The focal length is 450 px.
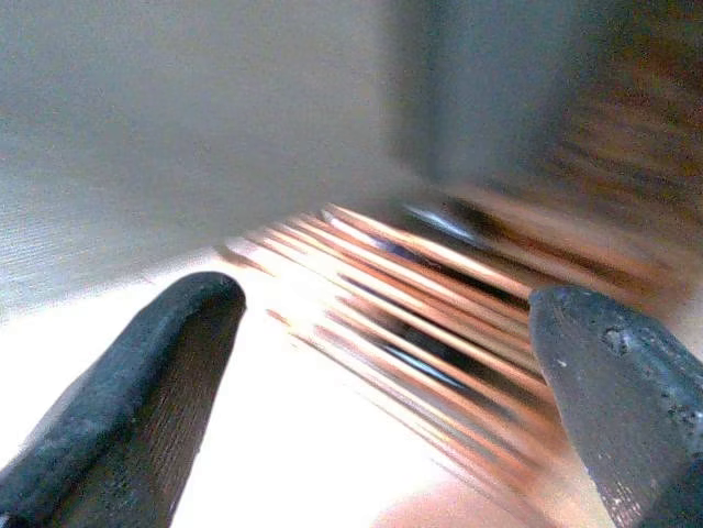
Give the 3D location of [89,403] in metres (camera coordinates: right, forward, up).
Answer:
(-0.035, 0.059, -0.020)

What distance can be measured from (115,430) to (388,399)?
85.2 cm

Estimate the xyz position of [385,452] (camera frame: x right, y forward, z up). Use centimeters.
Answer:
(5.9, 81.5, -36.1)

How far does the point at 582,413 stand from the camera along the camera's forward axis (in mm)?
83

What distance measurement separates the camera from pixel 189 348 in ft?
0.242

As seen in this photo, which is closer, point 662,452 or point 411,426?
point 662,452

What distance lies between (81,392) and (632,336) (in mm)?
82

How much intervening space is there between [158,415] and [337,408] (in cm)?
85.8

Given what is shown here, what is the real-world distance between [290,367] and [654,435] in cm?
92.1

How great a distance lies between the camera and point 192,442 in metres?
0.076

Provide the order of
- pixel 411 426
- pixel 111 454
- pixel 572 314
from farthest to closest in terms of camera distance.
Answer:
pixel 411 426 → pixel 572 314 → pixel 111 454

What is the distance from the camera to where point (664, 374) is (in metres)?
0.061

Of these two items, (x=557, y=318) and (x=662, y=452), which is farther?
(x=557, y=318)

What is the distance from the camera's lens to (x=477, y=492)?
760 mm

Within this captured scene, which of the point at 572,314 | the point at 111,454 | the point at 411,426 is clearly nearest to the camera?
the point at 111,454

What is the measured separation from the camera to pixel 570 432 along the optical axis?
0.299 feet

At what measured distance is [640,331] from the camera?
2.76 inches

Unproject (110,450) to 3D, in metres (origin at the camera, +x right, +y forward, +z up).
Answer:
(-0.031, 0.056, -0.025)

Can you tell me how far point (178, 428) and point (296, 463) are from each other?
838mm

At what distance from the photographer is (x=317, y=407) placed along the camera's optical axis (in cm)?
88.3

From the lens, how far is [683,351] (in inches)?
2.74

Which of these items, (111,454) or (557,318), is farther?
(557,318)
